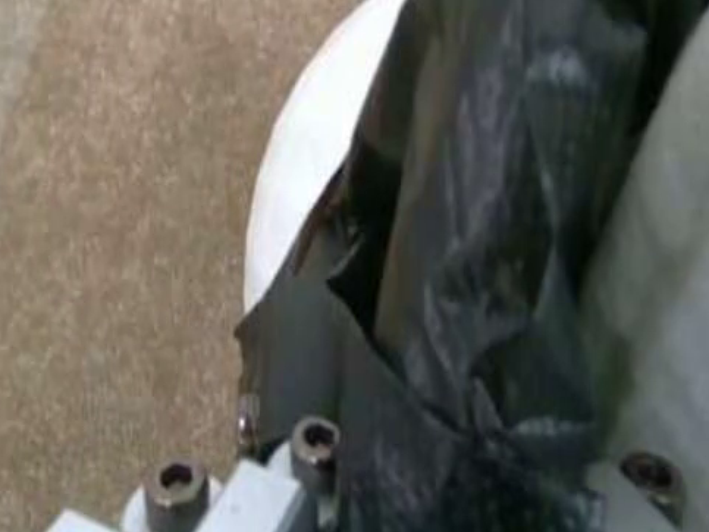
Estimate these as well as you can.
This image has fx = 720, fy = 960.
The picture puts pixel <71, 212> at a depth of 375 mm.
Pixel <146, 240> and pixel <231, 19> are 117 mm apart.
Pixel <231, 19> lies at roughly 426 mm from the camera.
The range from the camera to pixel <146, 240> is 379 mm.
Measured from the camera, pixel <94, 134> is 390 mm away.
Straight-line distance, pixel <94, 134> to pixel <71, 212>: 37 mm.
